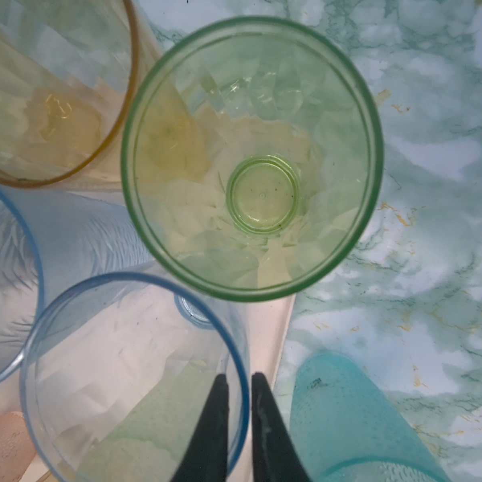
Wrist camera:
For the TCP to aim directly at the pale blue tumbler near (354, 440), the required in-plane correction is 6cm right and 5cm down.
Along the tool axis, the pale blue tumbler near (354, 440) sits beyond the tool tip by 1cm.
